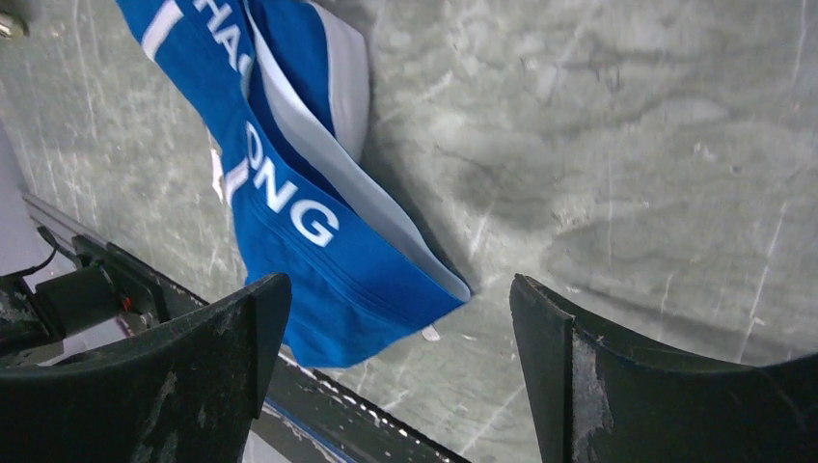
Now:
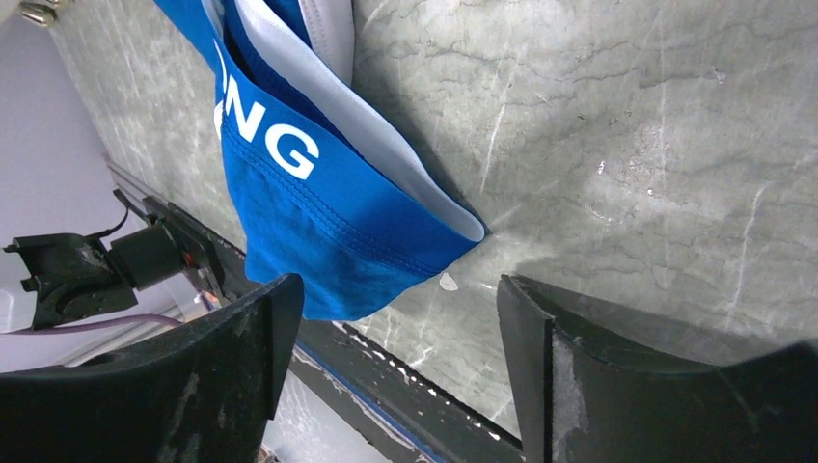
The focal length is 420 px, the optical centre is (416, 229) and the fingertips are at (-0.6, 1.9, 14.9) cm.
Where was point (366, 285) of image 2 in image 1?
[366, 336]
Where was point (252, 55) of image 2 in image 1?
[281, 139]
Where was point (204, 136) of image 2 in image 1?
[177, 185]
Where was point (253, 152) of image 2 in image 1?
[277, 221]
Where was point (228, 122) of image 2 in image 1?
[257, 193]
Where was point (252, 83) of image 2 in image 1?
[287, 165]
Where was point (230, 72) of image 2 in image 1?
[267, 154]
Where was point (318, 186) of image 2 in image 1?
[336, 253]
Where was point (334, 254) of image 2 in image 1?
[343, 310]
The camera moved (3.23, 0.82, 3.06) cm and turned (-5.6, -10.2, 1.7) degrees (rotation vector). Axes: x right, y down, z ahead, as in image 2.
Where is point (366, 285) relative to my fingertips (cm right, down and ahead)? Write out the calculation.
In image 1: (366, 336)
Lens distortion: small
Corrected for the turn = (366, 336) rotated by (5.6, 10.2, -1.7) degrees = (444, 293)
Parallax in x = 444 - 366 = 78 px
Pixels from centre = 444 - 416 = 28 px
Depth = (focal length * move right - pixels from centre * move ahead) / parallax = (420 * 3.23 - 28 * 3.06) / 78 = (1356.6 - 85.68) / 78 = 1270.92 / 78 = 16.3 cm
Right of the camera = (x - centre x) * depth / focal length = (366 - 416) * 16.3 / 420 = -1.9 cm
Down from the camera = (y - centre y) * depth / focal length = (285 - 229) * 16.3 / 420 = 2.2 cm
From the fingertips = (right, down, depth) - fingertips = (-1.9, 2.2, 16.3) - (-0.6, 1.9, 14.9) = (-1.3, 0.3, 1.4) cm
Is that point where the fingertips would close? maybe
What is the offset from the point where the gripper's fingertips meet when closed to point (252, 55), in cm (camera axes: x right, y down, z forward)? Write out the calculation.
In image 1: (281, 139)
Lens distortion: small
Corrected for the turn = (281, 139) rotated by (5.6, 10.2, -1.7) degrees = (354, 102)
Parallax in x = 354 - 252 = 102 px
Pixels from centre = 354 - 416 = -62 px
Depth = (focal length * move right - pixels from centre * move ahead) / parallax = (420 * 3.23 - (-62) * 3.06) / 102 = (1356.6 - (-189.72)) / 102 = 1546.32 / 102 = 15.2 cm
Right of the camera = (x - centre x) * depth / focal length = (252 - 416) * 15.2 / 420 = -5.9 cm
Down from the camera = (y - centre y) * depth / focal length = (55 - 229) * 15.2 / 420 = -6.3 cm
From the fingertips = (right, down, depth) - fingertips = (-5.9, -6.3, 15.2) - (-0.6, 1.9, 14.9) = (-5.3, -8.2, 0.3) cm
Is that point where the fingertips would close? no
